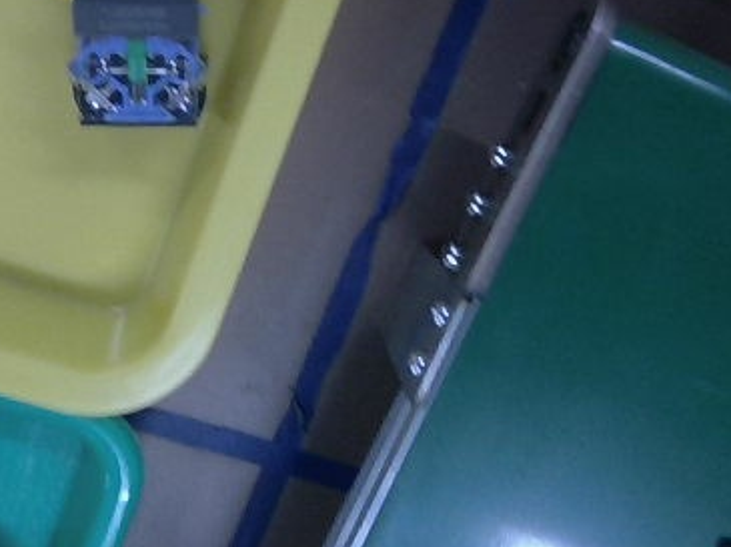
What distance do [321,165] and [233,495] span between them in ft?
0.382

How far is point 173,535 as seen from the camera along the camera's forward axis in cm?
32.0

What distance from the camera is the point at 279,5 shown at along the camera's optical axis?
25.1 centimetres

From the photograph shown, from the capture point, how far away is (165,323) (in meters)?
0.269

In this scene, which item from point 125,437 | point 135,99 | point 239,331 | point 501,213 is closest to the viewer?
point 501,213

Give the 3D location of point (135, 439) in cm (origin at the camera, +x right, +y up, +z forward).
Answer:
(-7.0, -5.1, 28.6)

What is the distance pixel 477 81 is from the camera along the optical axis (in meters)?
0.289

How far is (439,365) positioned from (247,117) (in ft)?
0.280

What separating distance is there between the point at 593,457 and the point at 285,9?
146 millimetres

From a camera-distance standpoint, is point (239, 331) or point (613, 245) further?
point (239, 331)

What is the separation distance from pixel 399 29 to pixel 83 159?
0.105 metres

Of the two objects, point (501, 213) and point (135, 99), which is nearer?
point (501, 213)

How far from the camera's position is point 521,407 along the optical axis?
9.71 inches

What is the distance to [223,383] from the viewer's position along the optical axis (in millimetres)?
308

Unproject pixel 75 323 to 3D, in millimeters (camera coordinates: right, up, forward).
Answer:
(-88, -15, 284)

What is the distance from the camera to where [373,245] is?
0.984 ft

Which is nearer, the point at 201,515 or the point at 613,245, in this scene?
the point at 613,245

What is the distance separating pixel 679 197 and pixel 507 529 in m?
0.100

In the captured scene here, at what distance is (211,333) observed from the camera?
0.271 m

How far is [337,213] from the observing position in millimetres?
296

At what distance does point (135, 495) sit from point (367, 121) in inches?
5.33

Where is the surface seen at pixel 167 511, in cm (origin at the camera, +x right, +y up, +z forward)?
(-6.7, -8.0, 31.8)

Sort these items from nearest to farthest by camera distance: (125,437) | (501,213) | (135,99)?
(501,213)
(135,99)
(125,437)
